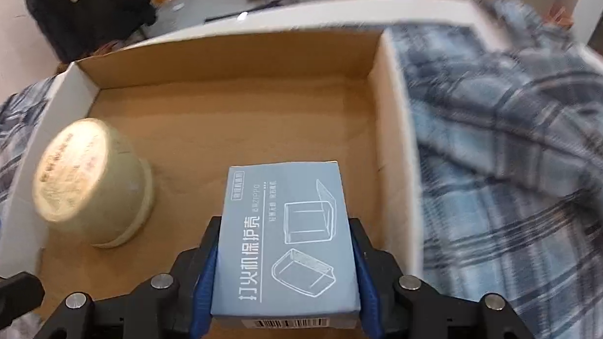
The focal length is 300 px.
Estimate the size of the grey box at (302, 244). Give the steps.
Actual size ≈ 4.5 cm
Endpoints: (218, 245), (352, 244)
Size in the image = √((352 − 218)² + (245 − 244)²) = 134 px
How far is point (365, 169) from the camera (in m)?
0.156
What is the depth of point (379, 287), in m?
0.075
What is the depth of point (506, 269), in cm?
11.6
